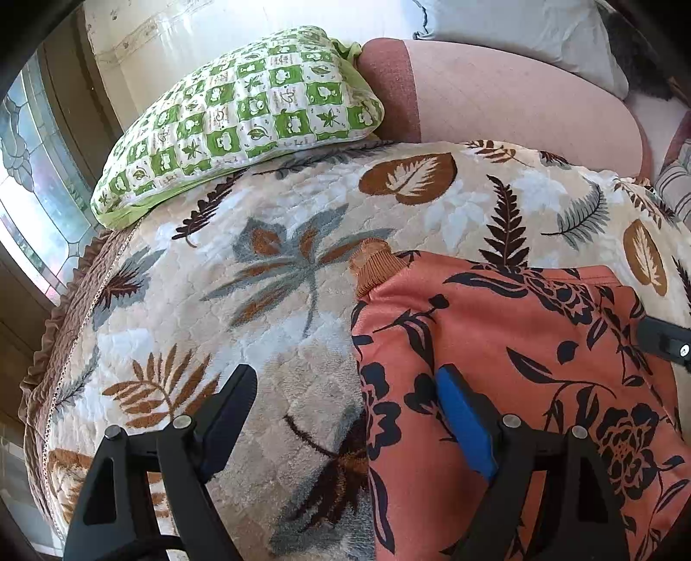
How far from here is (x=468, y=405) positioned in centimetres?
8.0

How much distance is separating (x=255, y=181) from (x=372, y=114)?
0.188 metres

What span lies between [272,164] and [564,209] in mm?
404

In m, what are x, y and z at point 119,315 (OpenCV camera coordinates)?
(-0.264, 0.022, 0.228)

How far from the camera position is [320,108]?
0.278 m

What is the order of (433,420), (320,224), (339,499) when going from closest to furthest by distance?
1. (433,420)
2. (339,499)
3. (320,224)

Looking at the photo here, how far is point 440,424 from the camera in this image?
0.091m

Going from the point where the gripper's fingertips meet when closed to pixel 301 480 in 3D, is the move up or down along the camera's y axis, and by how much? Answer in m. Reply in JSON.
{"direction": "down", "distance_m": 0.069}

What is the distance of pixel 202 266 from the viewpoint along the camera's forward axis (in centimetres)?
24.8

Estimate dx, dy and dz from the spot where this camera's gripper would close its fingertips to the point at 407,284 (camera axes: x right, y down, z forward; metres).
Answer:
(0.032, -0.041, 0.001)

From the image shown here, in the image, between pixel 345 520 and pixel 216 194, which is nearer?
pixel 345 520

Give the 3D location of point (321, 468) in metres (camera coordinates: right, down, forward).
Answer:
(-0.013, 0.098, 0.129)

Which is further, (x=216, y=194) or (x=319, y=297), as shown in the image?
(x=216, y=194)

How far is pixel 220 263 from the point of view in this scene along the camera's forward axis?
24.5 centimetres

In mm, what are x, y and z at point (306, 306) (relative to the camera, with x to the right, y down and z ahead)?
(-28, 7, 201)

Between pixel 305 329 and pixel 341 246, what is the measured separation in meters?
0.088

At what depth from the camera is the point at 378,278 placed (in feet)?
0.459

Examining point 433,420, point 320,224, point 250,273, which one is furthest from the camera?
point 320,224

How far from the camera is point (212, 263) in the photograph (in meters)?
0.248

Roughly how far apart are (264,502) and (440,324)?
0.139 metres

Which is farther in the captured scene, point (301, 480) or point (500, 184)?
point (500, 184)

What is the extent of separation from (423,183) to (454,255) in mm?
123

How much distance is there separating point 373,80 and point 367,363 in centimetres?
48.1

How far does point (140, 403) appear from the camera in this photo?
0.159 metres

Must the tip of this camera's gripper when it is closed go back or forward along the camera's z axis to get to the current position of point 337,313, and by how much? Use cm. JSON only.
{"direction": "forward", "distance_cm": 6.4}

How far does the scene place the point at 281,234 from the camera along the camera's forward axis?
258mm

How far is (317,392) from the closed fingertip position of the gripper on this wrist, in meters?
0.042
